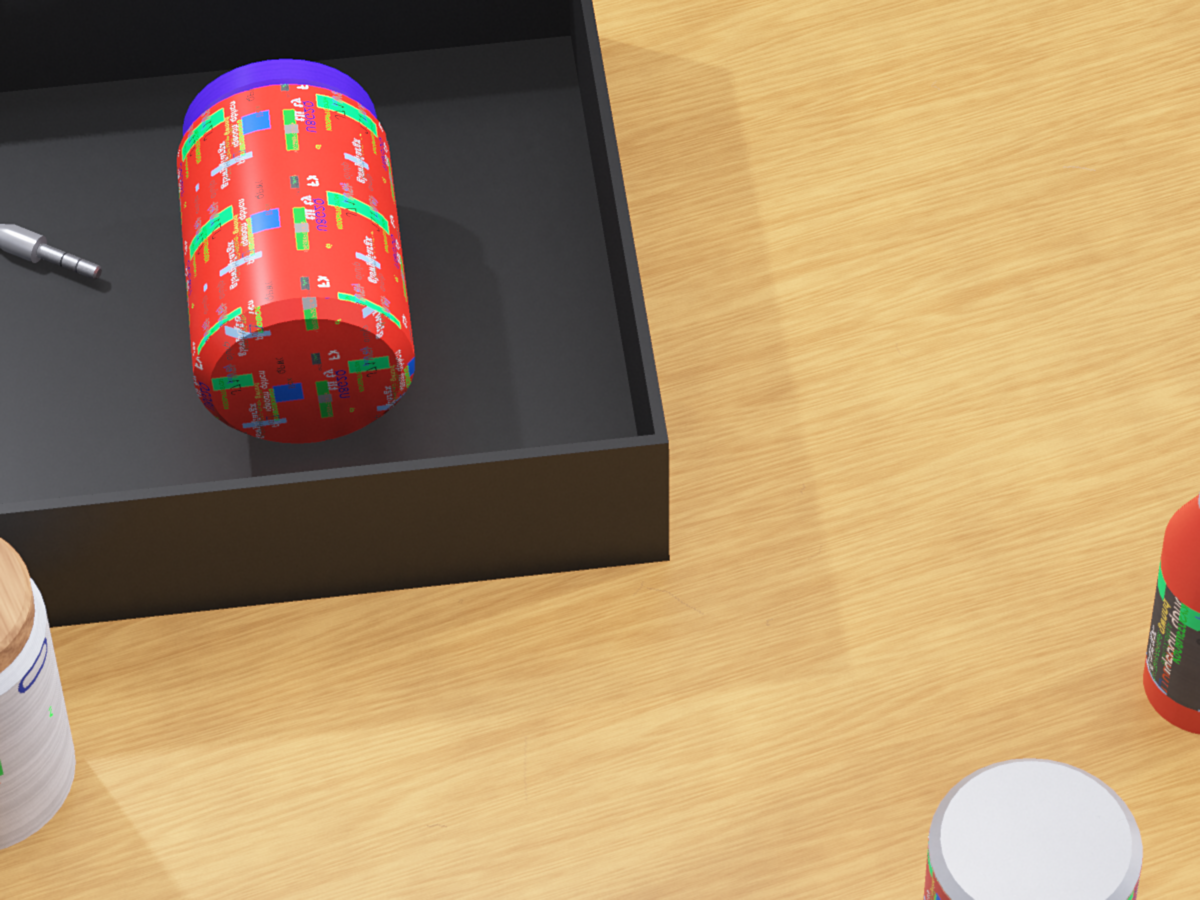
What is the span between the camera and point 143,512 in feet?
5.060

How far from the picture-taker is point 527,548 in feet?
5.214

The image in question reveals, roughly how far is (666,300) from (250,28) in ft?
0.749

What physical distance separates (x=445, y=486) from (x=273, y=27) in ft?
0.989

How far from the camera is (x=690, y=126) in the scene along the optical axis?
175.7 centimetres

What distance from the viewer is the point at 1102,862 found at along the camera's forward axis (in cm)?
138.3

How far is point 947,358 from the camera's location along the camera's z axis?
167.1 centimetres

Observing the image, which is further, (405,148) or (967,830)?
(405,148)

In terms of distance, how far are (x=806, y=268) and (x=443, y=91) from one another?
0.188 metres

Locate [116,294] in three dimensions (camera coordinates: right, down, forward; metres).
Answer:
(-0.204, -0.066, 1.697)

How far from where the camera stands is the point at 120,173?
1.741m

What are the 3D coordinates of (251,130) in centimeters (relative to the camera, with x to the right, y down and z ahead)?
(-14.2, -13.0, 163.6)

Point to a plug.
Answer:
(39,250)

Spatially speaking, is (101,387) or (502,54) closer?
(101,387)

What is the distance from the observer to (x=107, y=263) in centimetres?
170.8

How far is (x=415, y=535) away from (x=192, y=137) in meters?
0.206

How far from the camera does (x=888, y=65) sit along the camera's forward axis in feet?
5.835

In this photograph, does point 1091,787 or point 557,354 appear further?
point 557,354
